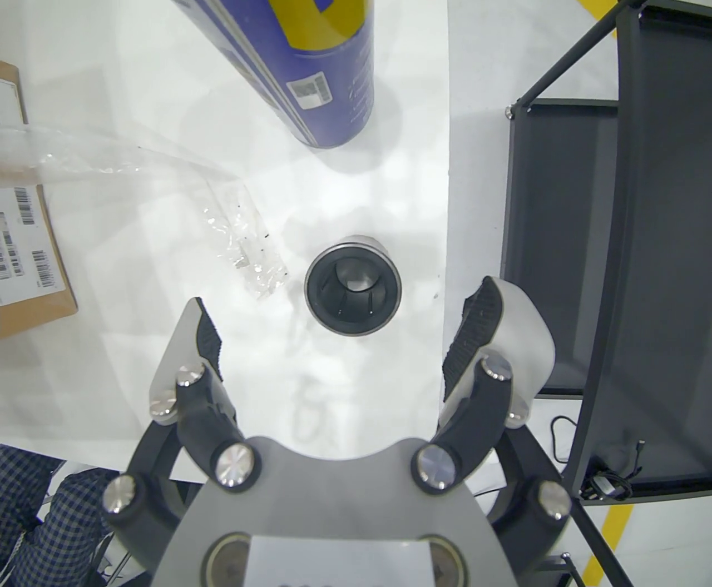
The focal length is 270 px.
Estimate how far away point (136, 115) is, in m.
0.201
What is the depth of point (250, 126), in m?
0.193
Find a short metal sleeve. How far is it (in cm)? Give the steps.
Position in the image: (352, 292)
Endpoints: (330, 247), (374, 331)
Apparent span = sqrt((374 - 330)^2 + (331 - 247)^2) = 95 px
Real span ≈ 5.0 cm
Depth = focal length * real span / apparent span = 270 * 5.0 / 95 = 14.2 cm
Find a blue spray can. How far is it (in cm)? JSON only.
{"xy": [312, 68], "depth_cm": 9.3}
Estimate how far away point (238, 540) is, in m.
0.047
